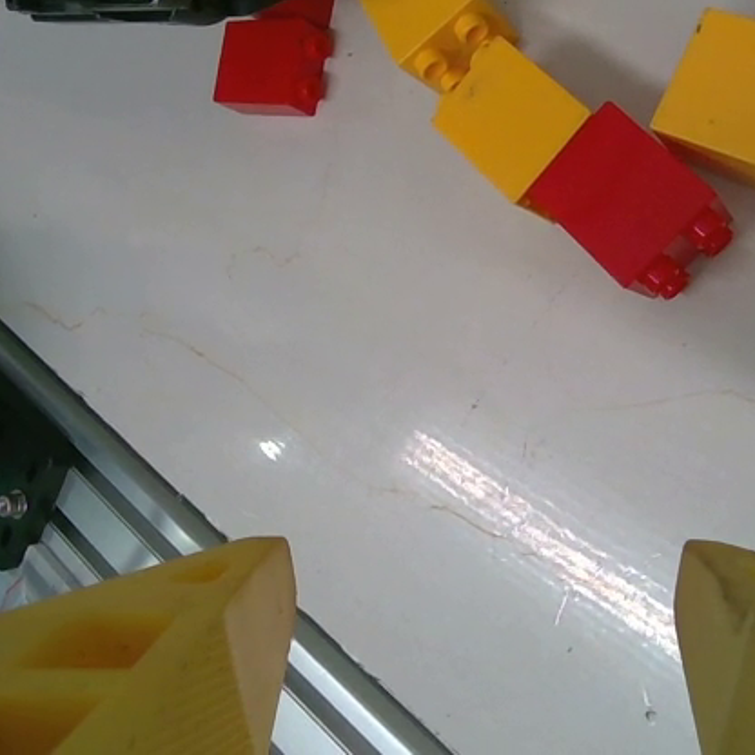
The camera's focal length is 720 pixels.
direction to move the red lego at (634, 205) to reach the yellow brick at (425, 6), left or right: left
In this shot, the vertical image direction of the yellow brick at (425, 6) with respect to the red lego at (634, 205) is up.
